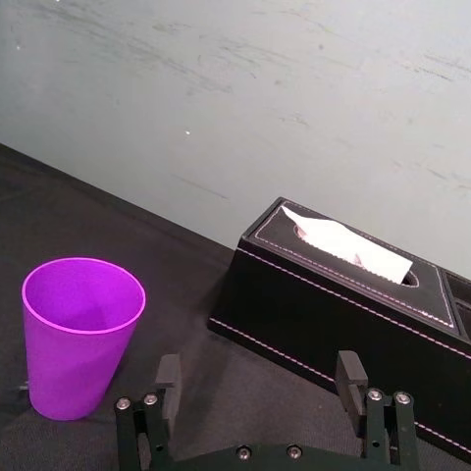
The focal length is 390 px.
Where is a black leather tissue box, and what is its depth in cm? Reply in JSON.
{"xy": [434, 336], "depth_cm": 27.0}
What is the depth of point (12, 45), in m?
0.779
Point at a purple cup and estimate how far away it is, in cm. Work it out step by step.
Location: (83, 303)
Endpoints: (83, 258), (83, 416)
Size in the image = 416 - 258 = 158 px
True size ≈ 9.5 cm
Depth = focal length · true size / size in the image = 390 · 9.5 / 158 = 23.4 cm
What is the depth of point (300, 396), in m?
0.304
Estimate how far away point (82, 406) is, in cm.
22.6
